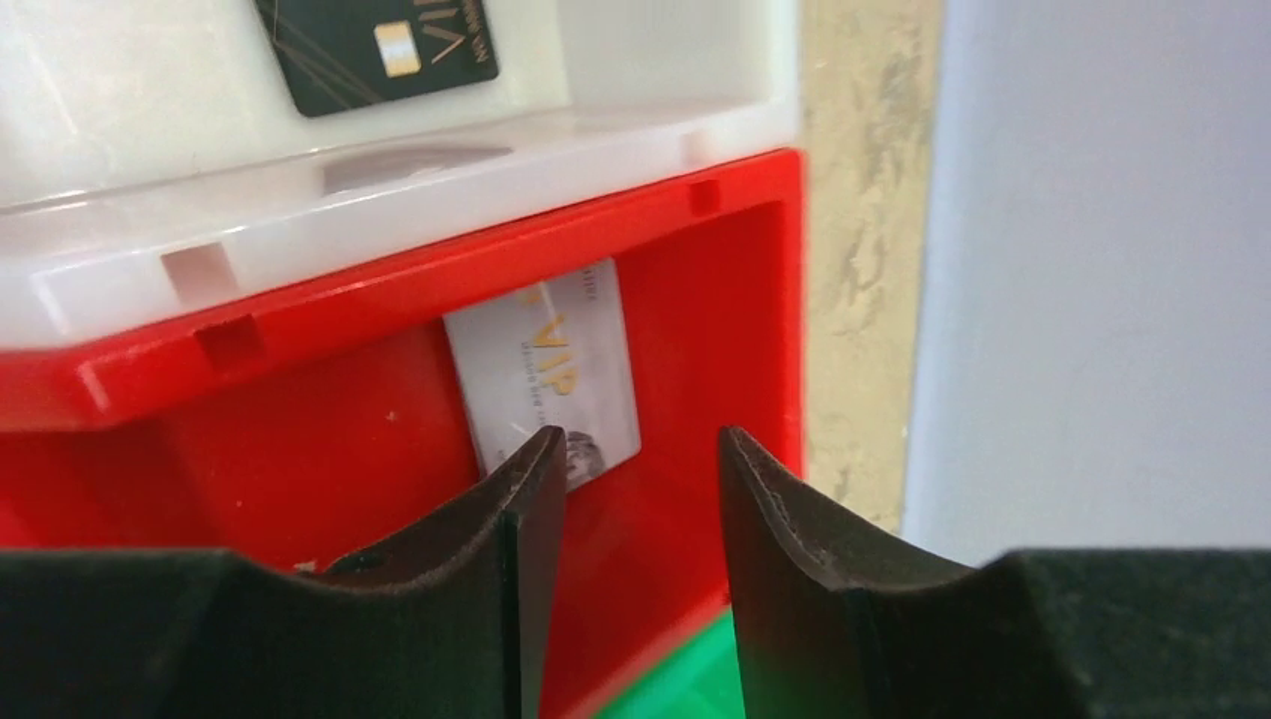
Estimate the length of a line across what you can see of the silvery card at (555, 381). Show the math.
Actual size ≈ 5.6 cm
Edges: (466, 404), (628, 364)
Size in pixels = √((628 - 466)² + (404 - 364)²) = 167 px
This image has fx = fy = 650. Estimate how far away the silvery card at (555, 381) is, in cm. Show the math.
Depth = focal length × actual size / size in pixels = 650 × 5.6 / 167 = 21.8 cm
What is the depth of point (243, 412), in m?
0.157
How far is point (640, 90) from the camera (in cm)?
16.4
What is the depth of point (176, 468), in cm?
15.1
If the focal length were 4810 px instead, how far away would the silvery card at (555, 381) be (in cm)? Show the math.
Depth = focal length × actual size / size in pixels = 4810 × 5.6 / 167 = 161.3 cm
